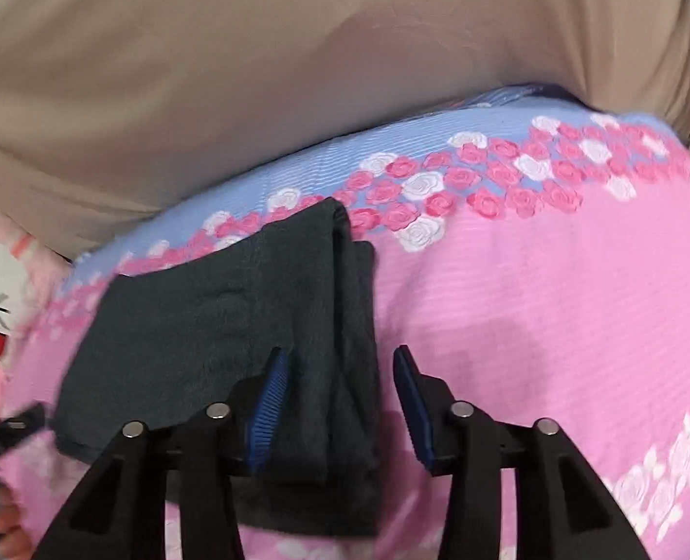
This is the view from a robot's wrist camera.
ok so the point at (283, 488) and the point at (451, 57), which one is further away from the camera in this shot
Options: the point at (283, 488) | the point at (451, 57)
the point at (451, 57)
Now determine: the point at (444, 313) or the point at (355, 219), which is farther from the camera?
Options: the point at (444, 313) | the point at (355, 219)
the point at (355, 219)
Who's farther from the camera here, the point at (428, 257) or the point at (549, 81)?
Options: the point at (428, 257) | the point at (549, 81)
the point at (549, 81)
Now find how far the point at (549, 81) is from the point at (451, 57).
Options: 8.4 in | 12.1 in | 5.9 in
5.9 in
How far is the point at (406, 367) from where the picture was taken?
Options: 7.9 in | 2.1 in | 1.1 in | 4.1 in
4.1 in
